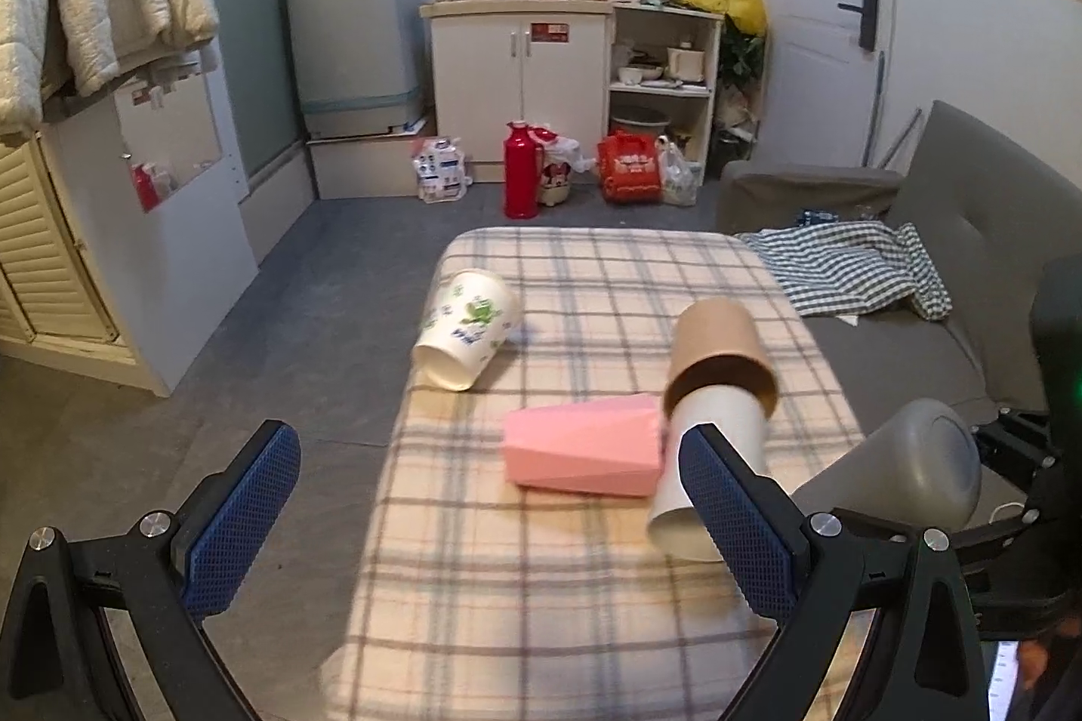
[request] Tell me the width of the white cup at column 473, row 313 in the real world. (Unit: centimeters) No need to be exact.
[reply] 6
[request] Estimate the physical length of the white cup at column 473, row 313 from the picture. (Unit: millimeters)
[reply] 103
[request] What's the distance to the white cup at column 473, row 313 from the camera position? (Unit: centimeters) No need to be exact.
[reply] 36
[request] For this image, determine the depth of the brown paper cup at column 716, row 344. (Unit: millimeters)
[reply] 286
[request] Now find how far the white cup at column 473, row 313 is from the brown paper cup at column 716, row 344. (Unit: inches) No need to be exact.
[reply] 7
